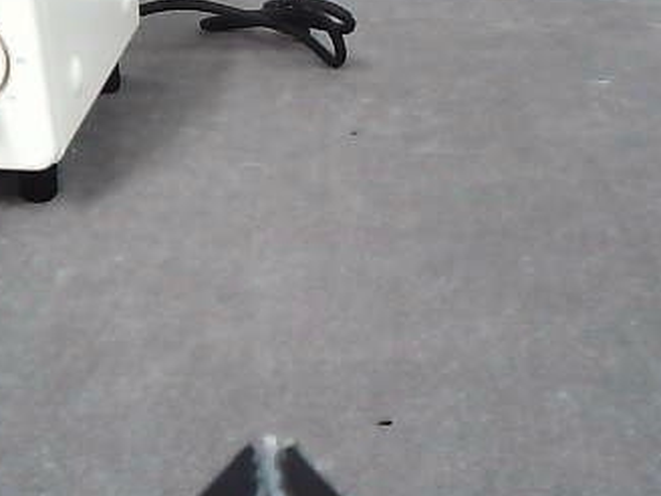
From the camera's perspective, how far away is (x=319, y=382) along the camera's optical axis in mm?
333

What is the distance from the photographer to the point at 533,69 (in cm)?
62.5

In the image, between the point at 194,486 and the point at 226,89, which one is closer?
the point at 194,486

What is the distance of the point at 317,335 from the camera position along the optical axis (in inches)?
14.07

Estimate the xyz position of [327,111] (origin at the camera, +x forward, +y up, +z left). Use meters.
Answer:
(0.552, 0.082, 0.002)

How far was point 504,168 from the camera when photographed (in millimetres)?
494

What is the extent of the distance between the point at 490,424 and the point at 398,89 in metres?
0.316

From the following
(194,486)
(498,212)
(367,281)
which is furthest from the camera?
(498,212)

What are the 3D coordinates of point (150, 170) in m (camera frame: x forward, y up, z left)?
(0.473, 0.041, 0.095)

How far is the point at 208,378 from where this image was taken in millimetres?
331

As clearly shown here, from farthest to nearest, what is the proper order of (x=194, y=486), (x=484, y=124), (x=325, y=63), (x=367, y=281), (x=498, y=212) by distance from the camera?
1. (x=325, y=63)
2. (x=484, y=124)
3. (x=498, y=212)
4. (x=367, y=281)
5. (x=194, y=486)

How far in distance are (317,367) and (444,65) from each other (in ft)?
1.127

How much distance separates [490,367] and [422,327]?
3.4cm

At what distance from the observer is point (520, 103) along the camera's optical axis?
1.886 ft

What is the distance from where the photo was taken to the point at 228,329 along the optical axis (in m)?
0.357

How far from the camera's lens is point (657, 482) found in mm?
299

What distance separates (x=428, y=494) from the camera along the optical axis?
28.8 centimetres

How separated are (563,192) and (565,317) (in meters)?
0.114

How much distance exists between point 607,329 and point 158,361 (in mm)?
178

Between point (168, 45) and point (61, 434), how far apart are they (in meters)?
0.397

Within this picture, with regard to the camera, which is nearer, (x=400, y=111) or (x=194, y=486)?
(x=194, y=486)

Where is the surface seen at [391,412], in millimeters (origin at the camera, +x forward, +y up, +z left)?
(321, -58, -22)
